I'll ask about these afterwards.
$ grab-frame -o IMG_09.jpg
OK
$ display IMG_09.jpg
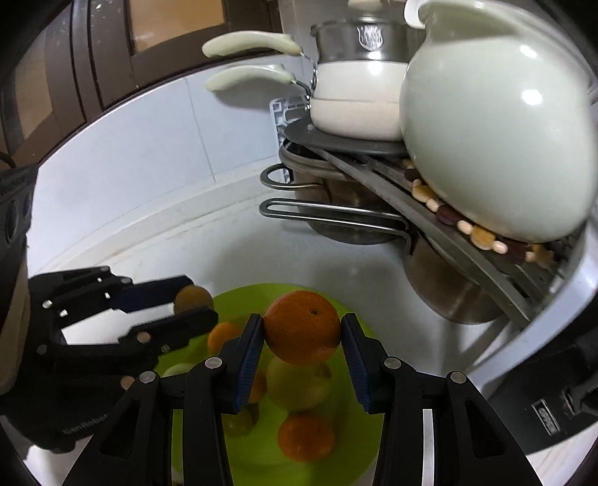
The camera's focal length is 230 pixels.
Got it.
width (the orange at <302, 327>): 0.04m
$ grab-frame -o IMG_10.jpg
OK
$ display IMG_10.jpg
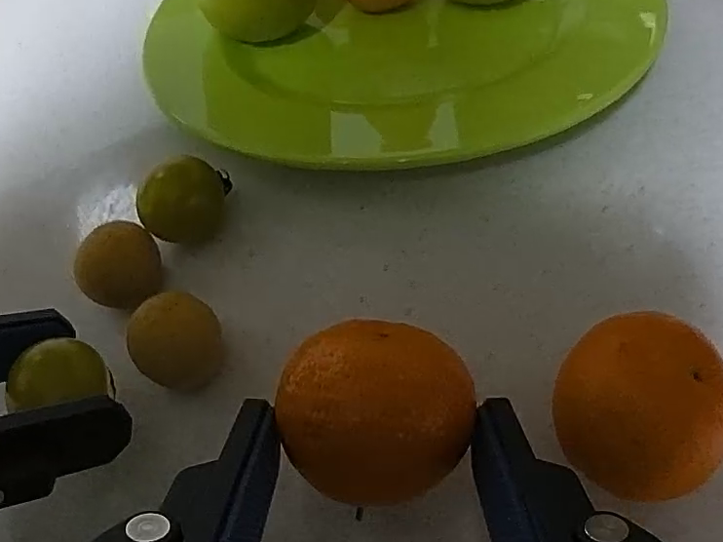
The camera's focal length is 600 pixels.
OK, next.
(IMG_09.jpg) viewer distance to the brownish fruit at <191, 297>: 0.13m
